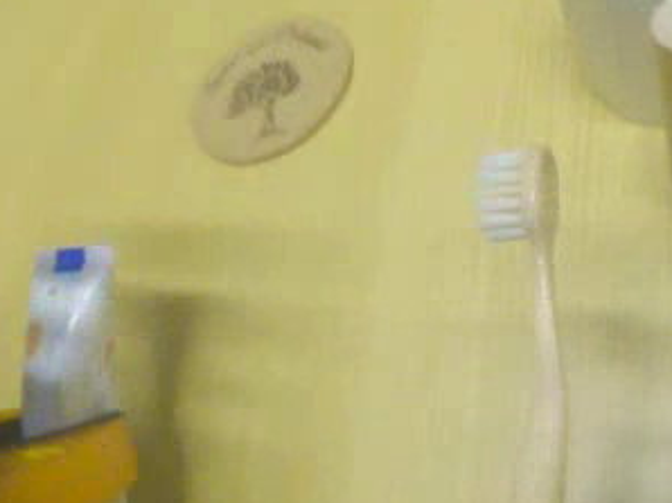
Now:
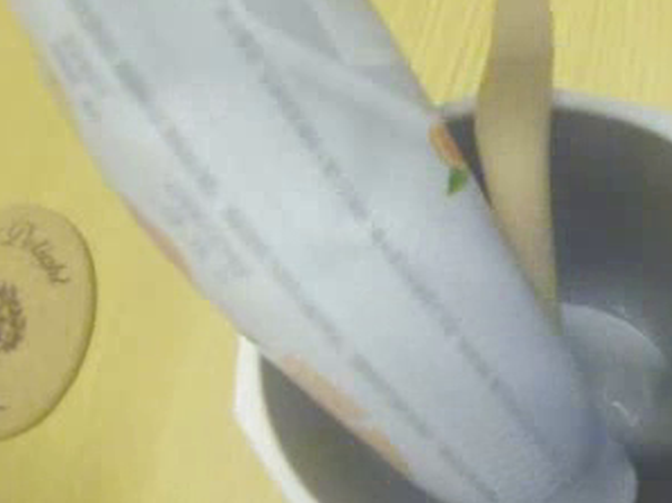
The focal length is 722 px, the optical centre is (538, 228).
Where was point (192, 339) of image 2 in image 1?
[436, 60]
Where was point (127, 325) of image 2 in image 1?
[385, 63]
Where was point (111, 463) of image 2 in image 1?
[382, 139]
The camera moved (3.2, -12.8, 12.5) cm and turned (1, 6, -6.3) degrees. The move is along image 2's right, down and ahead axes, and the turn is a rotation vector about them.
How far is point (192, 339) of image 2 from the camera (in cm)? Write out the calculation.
Same point in image 1: (436, 60)
Lens distortion: too large to triangulate
Depth by eye ≈ 19.7 cm
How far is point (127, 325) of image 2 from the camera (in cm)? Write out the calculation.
Same point in image 1: (385, 63)
Lens distortion: too large to triangulate
Depth by eye ≈ 20.0 cm
